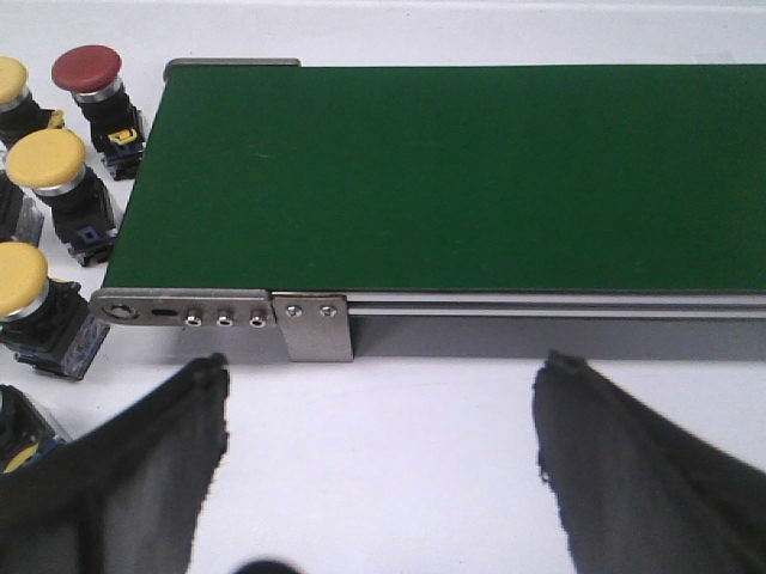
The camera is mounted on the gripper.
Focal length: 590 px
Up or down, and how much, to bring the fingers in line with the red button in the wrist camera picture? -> 5.7 cm up
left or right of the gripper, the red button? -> left
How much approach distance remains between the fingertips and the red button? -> about 25.7 cm
